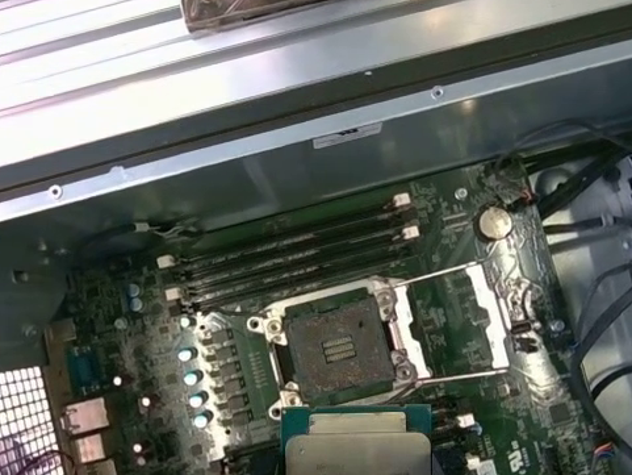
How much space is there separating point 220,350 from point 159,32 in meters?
0.225

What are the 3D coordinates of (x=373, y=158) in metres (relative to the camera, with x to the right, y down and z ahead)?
(0.030, -0.040, 0.270)

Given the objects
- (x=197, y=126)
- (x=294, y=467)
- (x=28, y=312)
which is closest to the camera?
(x=294, y=467)

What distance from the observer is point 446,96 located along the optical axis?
0.184 meters

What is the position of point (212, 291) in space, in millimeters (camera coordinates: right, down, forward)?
(-64, 34, 325)

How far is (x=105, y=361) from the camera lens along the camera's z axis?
322 mm

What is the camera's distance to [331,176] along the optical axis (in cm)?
28.5

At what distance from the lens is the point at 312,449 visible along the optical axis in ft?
0.492

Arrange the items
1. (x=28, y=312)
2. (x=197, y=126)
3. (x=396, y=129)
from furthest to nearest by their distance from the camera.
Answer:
(x=28, y=312), (x=396, y=129), (x=197, y=126)

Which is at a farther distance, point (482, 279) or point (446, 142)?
point (482, 279)

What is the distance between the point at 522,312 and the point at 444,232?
69 mm

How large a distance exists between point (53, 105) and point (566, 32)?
1.072 ft

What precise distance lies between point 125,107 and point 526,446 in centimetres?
34.4

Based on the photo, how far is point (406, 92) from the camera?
185mm

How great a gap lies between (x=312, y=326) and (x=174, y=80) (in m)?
0.196

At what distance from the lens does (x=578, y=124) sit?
0.296 meters

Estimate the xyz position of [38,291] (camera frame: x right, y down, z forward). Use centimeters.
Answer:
(-13.9, 2.7, 26.2)

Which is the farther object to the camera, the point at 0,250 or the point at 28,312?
the point at 28,312

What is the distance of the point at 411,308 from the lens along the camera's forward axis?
32.0cm

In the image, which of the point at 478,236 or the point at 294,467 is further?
the point at 478,236

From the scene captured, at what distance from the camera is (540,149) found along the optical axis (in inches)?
13.32

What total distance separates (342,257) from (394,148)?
0.088 metres

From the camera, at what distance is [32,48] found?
37.2cm
